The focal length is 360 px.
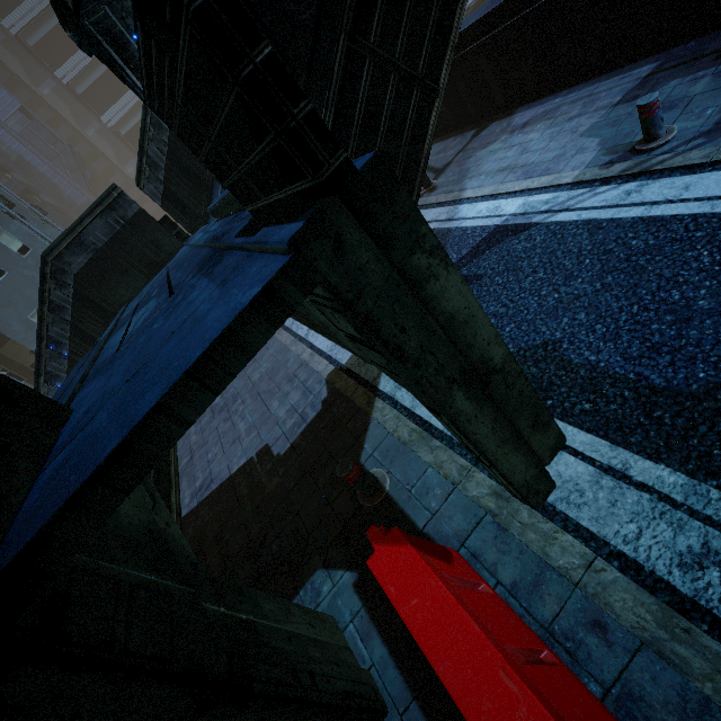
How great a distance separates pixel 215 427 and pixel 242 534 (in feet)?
11.6

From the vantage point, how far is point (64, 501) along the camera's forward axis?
0.75 metres

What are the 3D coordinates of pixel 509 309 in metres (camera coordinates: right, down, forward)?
(1.97, -0.67, 4.75)

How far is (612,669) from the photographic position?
222cm

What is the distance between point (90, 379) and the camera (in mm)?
1947

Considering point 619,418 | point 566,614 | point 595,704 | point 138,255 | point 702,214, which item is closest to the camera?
point 595,704

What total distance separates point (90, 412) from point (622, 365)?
13.1ft

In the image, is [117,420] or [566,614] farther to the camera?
[566,614]

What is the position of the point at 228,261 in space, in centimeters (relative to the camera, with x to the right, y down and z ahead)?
(-52, -39, 141)

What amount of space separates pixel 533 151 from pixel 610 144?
1.64m

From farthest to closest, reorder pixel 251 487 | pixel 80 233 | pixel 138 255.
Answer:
pixel 251 487, pixel 138 255, pixel 80 233

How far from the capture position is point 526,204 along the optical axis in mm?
5988

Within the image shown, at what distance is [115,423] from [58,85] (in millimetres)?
72638

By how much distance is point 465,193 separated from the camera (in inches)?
301

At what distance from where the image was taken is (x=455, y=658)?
198cm

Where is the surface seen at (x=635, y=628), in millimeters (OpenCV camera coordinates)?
(1745, 1695, 2283)

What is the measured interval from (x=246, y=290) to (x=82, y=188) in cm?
6176

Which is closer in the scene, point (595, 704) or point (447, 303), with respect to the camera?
point (447, 303)

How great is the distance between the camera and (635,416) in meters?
3.04

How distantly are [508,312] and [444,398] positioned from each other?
398 cm

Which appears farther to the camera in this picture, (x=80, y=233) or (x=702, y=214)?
(x=80, y=233)

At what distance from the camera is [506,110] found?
9.03 meters

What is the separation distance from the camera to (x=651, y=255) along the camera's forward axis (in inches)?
153
